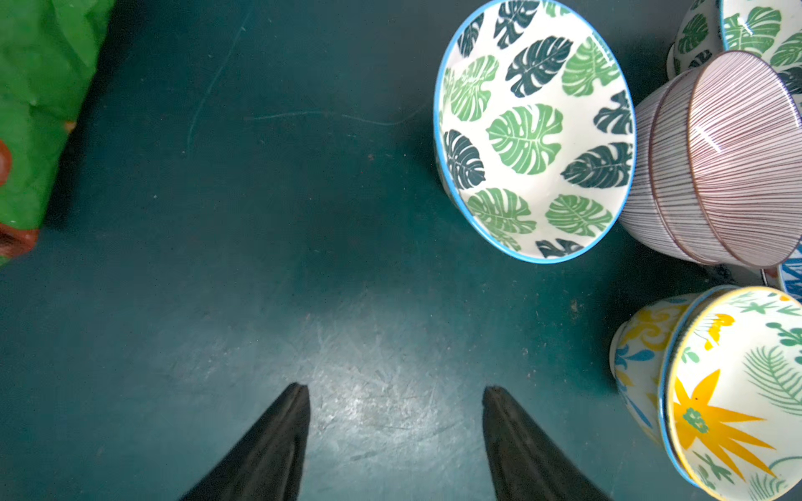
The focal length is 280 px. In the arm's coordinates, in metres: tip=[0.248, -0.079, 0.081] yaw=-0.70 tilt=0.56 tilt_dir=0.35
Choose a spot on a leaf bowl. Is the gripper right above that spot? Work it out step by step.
Leaf bowl: at (536, 124)
Going straight down, the gripper lands at: (360, 335)
Error right in the picture ≈ 0.111 m
Error up in the picture ≈ 0.122 m
Picture right, in the arm's axes = (cos(yaw), sin(yaw)) = (cos(-0.70), sin(-0.70)) = (0.765, -0.644)
Picture up, in the arm's axes = (-sin(yaw), cos(yaw)) = (0.644, 0.765)
Move = error right · picture right + error up · picture up = 0.111 · (0.765, -0.644) + 0.122 · (0.644, 0.765) = (0.163, 0.022) m
New position = tip + move = (0.248, -0.079) + (0.163, 0.022) = (0.411, -0.057) m
Distance to move = √(0.163² + 0.022²) = 0.164 m
Lined up (within 0.02 m)? 0.164 ≥ 0.02, so no
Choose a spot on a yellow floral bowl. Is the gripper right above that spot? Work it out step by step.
Yellow floral bowl: at (708, 423)
Going straight down, the gripper lands at: (360, 335)
Error right in the picture ≈ 0.242 m
Error up in the picture ≈ -0.070 m
Picture right, in the arm's axes = (cos(yaw), sin(yaw)) = (cos(-0.70), sin(-0.70)) = (0.765, -0.644)
Picture up, in the arm's axes = (-sin(yaw), cos(yaw)) = (0.644, 0.765)
Move = error right · picture right + error up · picture up = 0.242 · (0.765, -0.644) + (-0.070) · (0.644, 0.765) = (0.140, -0.209) m
New position = tip + move = (0.248, -0.079) + (0.140, -0.209) = (0.388, -0.288) m
Distance to move = √(0.140² + (-0.209)²) = 0.252 m
Lined up (within 0.02 m)? 0.252 ≥ 0.02, so no
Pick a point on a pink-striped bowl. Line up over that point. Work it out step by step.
Pink-striped bowl: at (725, 147)
Going straight down, the gripper lands at: (360, 335)
Error right in the picture ≈ 0.242 m
Error up in the picture ≈ 0.111 m
Picture right, in the arm's axes = (cos(yaw), sin(yaw)) = (cos(-0.70), sin(-0.70)) = (0.765, -0.644)
Picture up, in the arm's axes = (-sin(yaw), cos(yaw)) = (0.644, 0.765)
Move = error right · picture right + error up · picture up = 0.242 · (0.765, -0.644) + 0.111 · (0.644, 0.765) = (0.257, -0.071) m
New position = tip + move = (0.248, -0.079) + (0.257, -0.071) = (0.505, -0.150) m
Distance to move = √(0.257² + (-0.071)²) = 0.267 m
Lined up already (within 0.02 m)? 0.267 ≥ 0.02, so no
